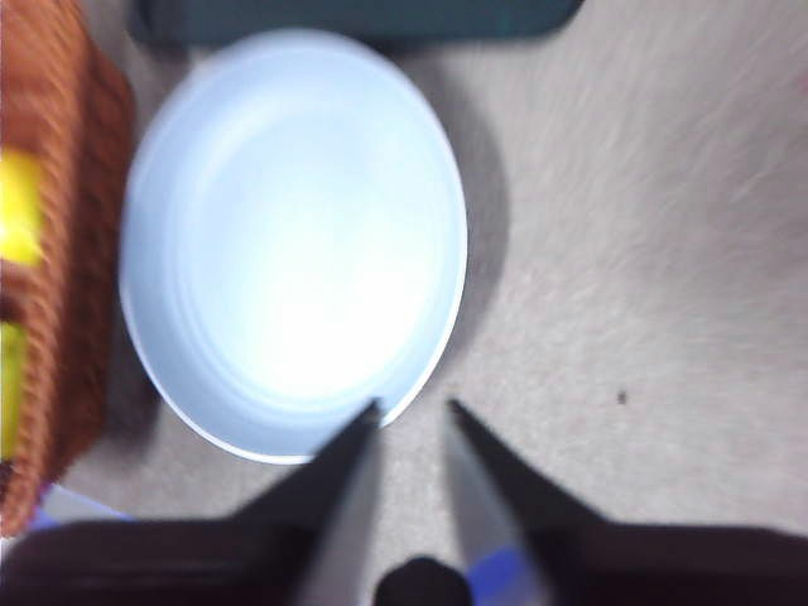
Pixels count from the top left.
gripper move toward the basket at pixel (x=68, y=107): Left 17.4 cm; up 5.9 cm; forward 19.9 cm.
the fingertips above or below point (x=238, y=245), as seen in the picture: Below.
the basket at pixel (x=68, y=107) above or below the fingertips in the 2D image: Above.
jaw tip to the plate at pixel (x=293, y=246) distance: 19.2 cm.
